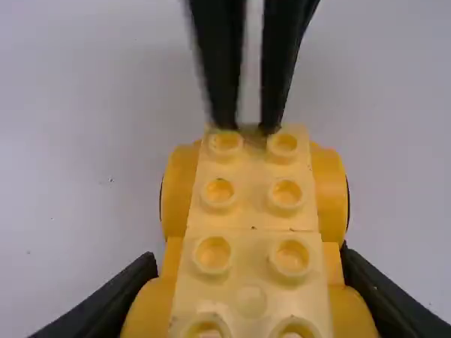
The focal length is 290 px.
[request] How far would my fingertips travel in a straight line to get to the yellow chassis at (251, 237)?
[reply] Close to 3.5 cm.
